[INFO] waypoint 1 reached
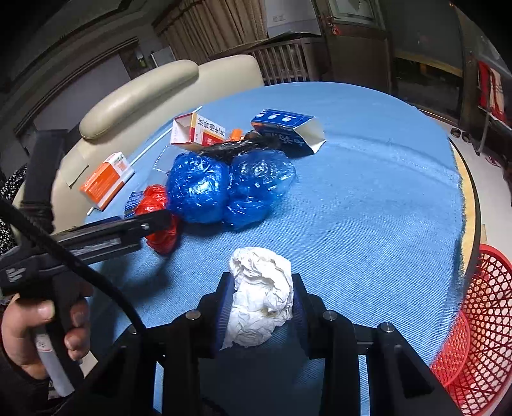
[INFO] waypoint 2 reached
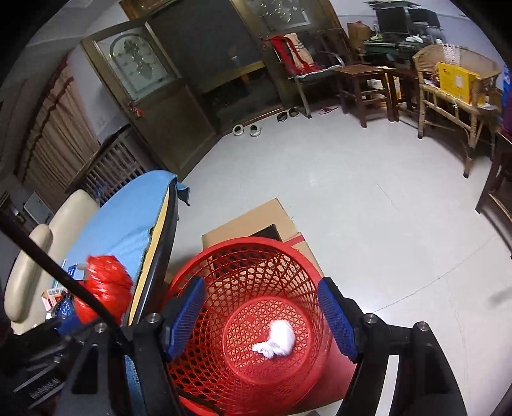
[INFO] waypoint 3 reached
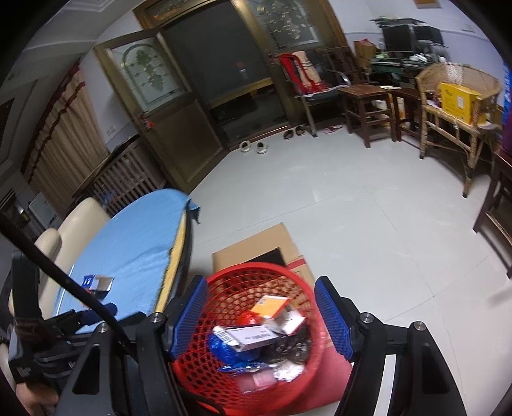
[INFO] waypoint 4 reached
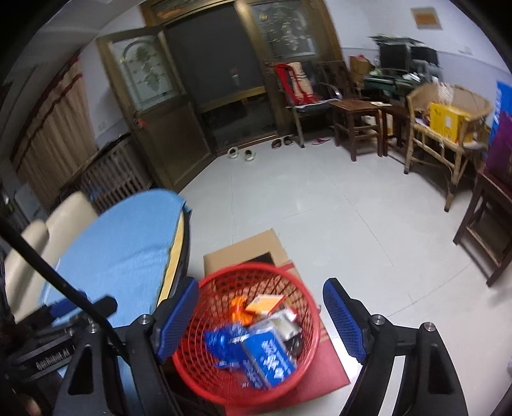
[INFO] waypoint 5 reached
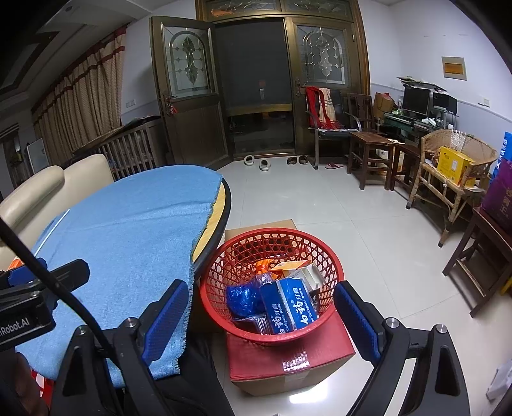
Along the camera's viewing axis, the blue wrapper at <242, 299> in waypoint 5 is 36.1 centimetres out.
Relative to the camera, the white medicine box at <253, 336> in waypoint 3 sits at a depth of 25.0 centimetres.
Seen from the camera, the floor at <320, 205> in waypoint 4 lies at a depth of 127.7 centimetres.
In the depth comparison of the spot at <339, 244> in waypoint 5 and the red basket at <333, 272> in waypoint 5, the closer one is the red basket at <333, 272> in waypoint 5.
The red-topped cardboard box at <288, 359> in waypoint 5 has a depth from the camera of 31.2 centimetres.
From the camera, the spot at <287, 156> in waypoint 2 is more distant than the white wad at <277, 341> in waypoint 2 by 119.6 centimetres.
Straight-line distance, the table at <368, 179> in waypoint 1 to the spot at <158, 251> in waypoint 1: 24.1 centimetres.
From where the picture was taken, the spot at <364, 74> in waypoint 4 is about 153.5 centimetres away.
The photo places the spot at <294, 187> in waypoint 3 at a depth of 140.8 centimetres.
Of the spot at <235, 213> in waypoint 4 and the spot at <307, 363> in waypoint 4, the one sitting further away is the spot at <235, 213> in waypoint 4.
